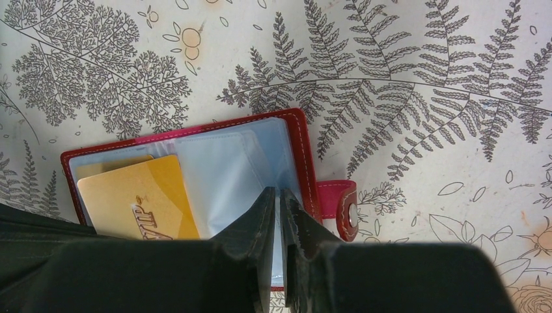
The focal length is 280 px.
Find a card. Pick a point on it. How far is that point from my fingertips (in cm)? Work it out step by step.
Where the fingertips would meet: at (277, 194), depth ≈ 14.9 cm
Card: at (135, 198), depth ≈ 16.0 cm
Ahead = object depth − fingertip depth = 16.0 − 14.9 = 1.1 cm
Right of the fingertips ≈ -8.1 cm
Down from the fingertips ≈ 0.4 cm
Total distance = √(ahead² + right² + down²) = √(1.1² + (-8.1)² + 0.4²) = 8.2 cm
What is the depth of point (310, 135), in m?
0.150
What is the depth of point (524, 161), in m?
0.133
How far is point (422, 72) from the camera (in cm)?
13.4
